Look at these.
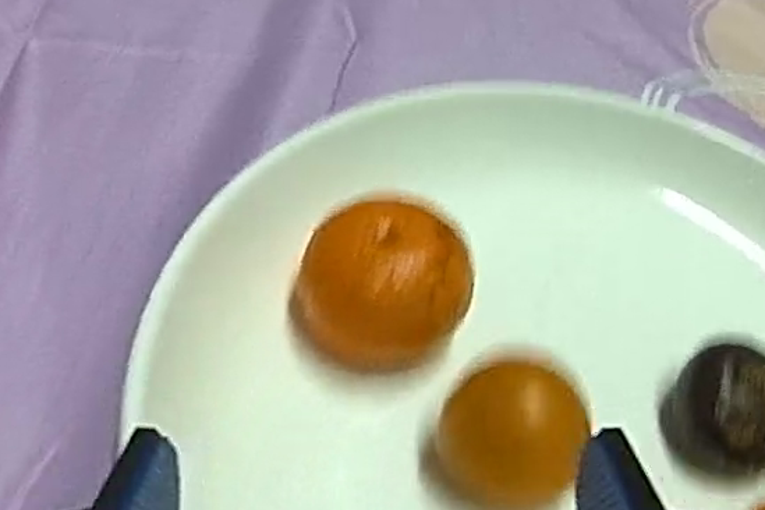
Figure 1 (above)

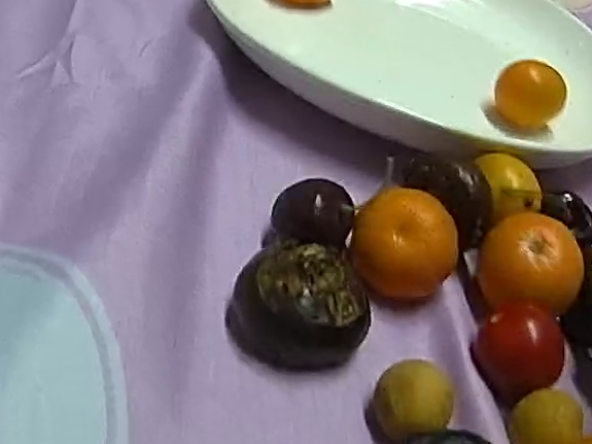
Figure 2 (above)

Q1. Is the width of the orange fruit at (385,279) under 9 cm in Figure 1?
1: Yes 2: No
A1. 1: Yes

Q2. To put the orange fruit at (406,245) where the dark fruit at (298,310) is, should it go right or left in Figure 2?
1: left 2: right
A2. 1: left

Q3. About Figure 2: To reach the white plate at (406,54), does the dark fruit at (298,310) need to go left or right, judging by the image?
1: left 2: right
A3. 2: right

